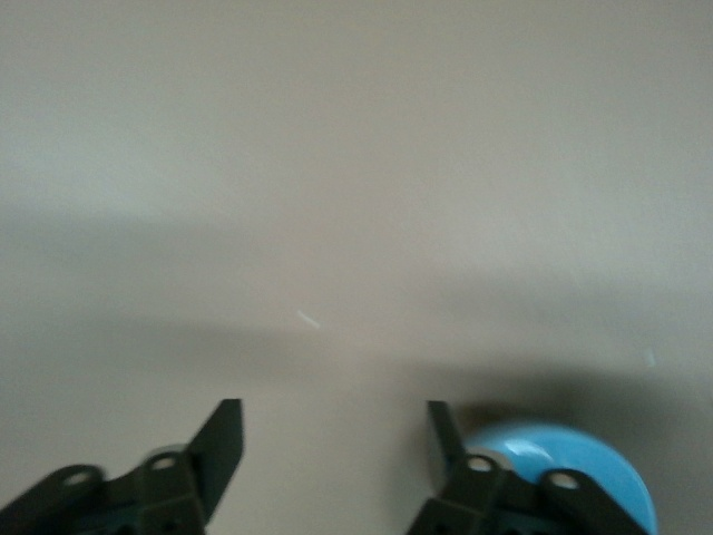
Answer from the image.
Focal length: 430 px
How much distance separates the camera from point 230,464? Give it in metres. Digits only.
0.143
Report the depth value at point 447,475. Give it in metres. Digits only.
0.116
Estimate the distance from the camera to point 544,507. Give it in metres. Digits only.
0.100
Guess how far point 255,412 is from the lens. Give it in metres. Digits only.
0.294
what is distance between point 583,254 and point 557,382
Give it in metres. Digits only.
0.089
